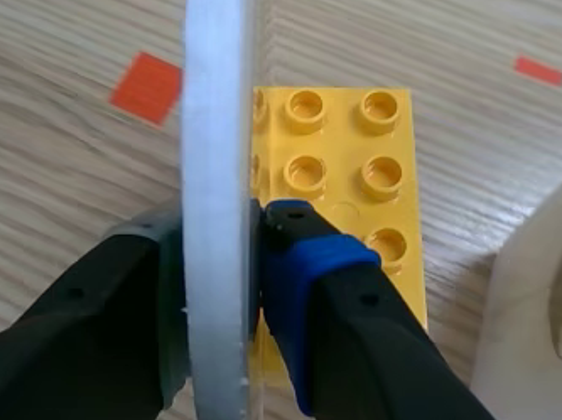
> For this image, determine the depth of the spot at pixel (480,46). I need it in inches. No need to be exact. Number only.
9
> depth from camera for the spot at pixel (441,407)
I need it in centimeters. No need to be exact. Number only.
7
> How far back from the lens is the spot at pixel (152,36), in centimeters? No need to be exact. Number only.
22
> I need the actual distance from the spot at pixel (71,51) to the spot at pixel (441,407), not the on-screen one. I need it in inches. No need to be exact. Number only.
7
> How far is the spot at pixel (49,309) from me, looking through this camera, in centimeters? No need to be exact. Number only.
9
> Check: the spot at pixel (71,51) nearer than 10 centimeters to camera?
no
